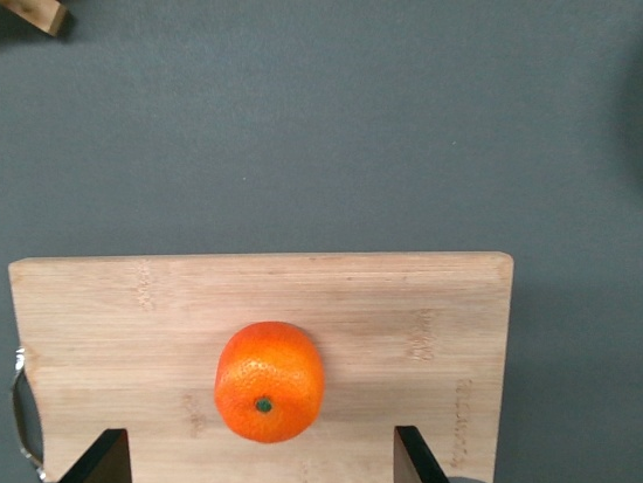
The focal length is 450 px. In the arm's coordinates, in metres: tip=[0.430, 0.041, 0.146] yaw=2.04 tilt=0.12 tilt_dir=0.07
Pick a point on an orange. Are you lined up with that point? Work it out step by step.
Orange: at (269, 391)
Where the gripper would land: (280, 368)
Error right in the image: about -0.006 m
Error up in the image: about -0.012 m
Image right, in the arm's axes = (cos(yaw), sin(yaw)) = (cos(2.04), sin(2.04)) = (-0.452, 0.892)
Image up, in the arm's axes = (-sin(yaw), cos(yaw)) = (-0.892, -0.452)
Move = error right * image right + error up * image up = -0.006 * (-0.452, 0.892) + (-0.012) * (-0.892, -0.452) = (0.013, 0.000) m
Target = tip + move = (0.430, 0.041) + (0.013, 0.000) = (0.443, 0.041) m
Distance to move = sqrt(0.013^2 + 0.000^2) = 0.013 m
Lined up (within 0.02 m)? 0.013 < 0.02, so yes
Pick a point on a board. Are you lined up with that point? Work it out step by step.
Board: at (123, 336)
Where the gripper would land: (280, 368)
Error right in the image: about -0.110 m
Error up in the image: about 0.003 m
Image right, in the arm's axes = (cos(yaw), sin(yaw)) = (cos(2.04), sin(2.04)) = (-0.452, 0.892)
Image up, in the arm's axes = (-sin(yaw), cos(yaw)) = (-0.892, -0.452)
Move = error right * image right + error up * image up = -0.110 * (-0.452, 0.892) + 0.003 * (-0.892, -0.452) = (0.047, -0.099) m
Target = tip + move = (0.430, 0.041) + (0.047, -0.099) = (0.477, -0.058) m
Distance to move = sqrt(0.047^2 + (-0.099)^2) = 0.110 m
Lined up (within 0.02 m)? 0.110 >= 0.02, so no
